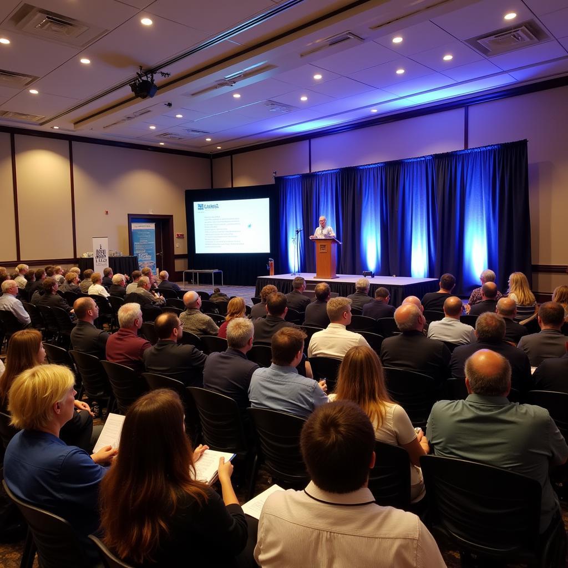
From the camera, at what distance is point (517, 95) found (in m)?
9.03

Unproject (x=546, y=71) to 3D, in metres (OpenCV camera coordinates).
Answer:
(4.67, -3.78, 8.25)

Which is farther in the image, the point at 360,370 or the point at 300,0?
the point at 300,0

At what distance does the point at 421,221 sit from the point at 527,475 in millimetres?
9479

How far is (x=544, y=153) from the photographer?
8.76m

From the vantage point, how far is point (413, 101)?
1010cm

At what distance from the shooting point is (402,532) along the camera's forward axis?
3.47ft

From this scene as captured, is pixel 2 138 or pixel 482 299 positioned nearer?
pixel 482 299

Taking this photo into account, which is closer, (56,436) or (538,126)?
(56,436)

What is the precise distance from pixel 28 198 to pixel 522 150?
38.1ft

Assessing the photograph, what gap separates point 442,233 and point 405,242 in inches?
39.3

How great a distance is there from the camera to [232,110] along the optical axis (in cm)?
1047

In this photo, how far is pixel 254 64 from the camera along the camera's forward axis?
7305 millimetres

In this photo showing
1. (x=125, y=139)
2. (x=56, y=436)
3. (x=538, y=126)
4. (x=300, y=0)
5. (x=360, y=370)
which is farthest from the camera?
(x=125, y=139)

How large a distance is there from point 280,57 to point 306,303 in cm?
382

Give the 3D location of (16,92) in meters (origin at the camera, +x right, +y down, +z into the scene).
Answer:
(-5.23, -3.74, 9.06)

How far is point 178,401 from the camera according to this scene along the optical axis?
4.87ft

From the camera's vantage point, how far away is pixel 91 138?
12992 millimetres

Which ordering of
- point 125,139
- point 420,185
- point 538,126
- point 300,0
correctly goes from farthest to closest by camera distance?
point 125,139
point 420,185
point 538,126
point 300,0

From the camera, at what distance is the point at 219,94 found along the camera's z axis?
891 cm

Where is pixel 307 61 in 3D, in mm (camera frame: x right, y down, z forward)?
(361, -3495, 7262)

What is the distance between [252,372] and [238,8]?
4.87 meters

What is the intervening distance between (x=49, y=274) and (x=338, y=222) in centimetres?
713
